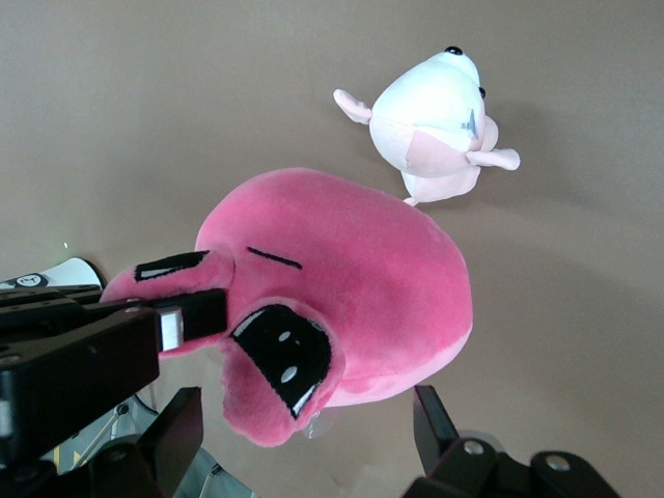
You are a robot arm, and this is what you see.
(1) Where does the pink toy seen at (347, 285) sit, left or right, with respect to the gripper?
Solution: Right.
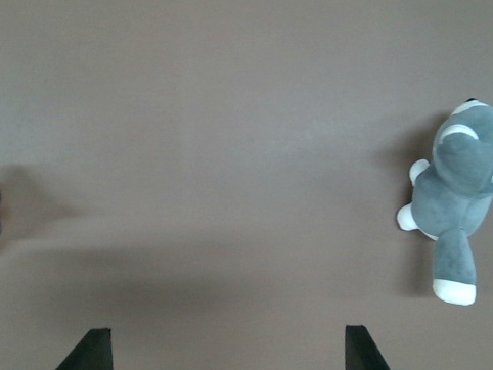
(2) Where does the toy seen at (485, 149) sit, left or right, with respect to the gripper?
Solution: Right.
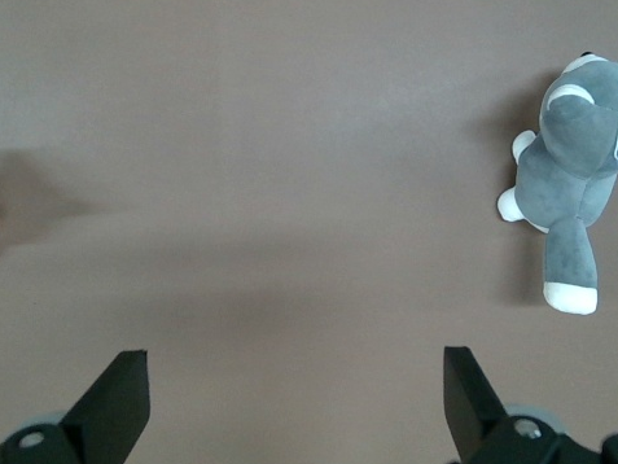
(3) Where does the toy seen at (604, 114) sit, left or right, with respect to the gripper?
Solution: Right.
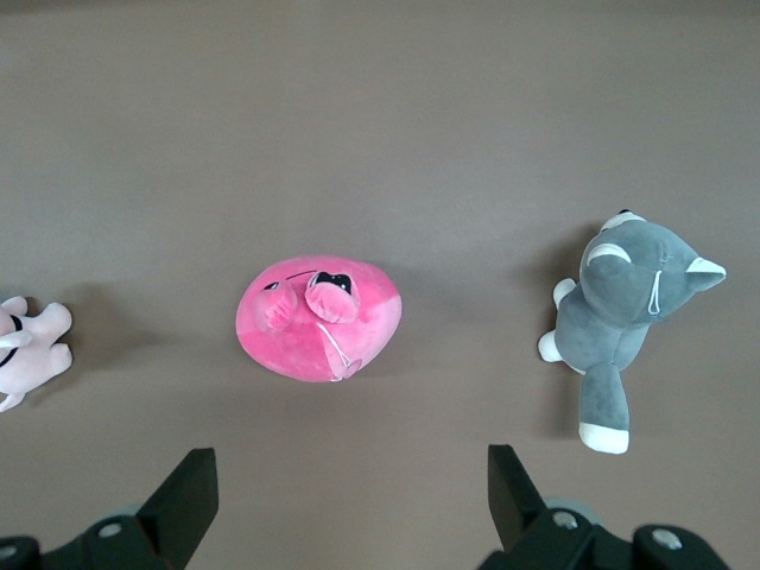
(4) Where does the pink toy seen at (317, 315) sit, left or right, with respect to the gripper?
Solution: Left.
